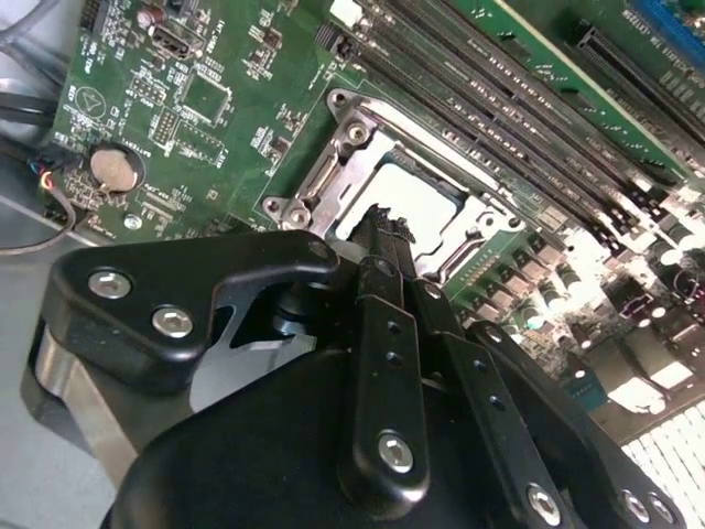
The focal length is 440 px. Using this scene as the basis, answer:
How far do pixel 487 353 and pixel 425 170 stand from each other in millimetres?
103

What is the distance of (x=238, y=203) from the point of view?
199mm

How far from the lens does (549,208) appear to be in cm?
19.2

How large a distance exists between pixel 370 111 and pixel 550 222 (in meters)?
0.095

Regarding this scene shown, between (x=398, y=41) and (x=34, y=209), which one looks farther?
(x=34, y=209)

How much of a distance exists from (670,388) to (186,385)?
0.762ft

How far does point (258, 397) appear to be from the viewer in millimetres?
69

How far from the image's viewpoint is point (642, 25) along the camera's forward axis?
153 mm

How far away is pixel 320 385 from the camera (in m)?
0.077

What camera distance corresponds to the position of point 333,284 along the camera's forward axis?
0.379 ft

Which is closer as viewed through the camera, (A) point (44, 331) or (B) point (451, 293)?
(A) point (44, 331)

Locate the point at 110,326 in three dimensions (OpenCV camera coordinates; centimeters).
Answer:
(-3.6, 1.0, 6.5)

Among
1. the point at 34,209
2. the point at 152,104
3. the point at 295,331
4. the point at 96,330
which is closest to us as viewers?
the point at 96,330

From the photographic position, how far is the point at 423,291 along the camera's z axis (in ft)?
0.409

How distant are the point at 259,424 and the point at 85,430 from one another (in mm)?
29

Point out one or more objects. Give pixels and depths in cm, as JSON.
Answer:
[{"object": "cpu", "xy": [420, 202], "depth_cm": 18.6}]

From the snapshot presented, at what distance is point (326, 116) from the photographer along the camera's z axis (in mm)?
176

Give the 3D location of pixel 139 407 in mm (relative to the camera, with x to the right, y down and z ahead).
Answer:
(-32, 22, 66)
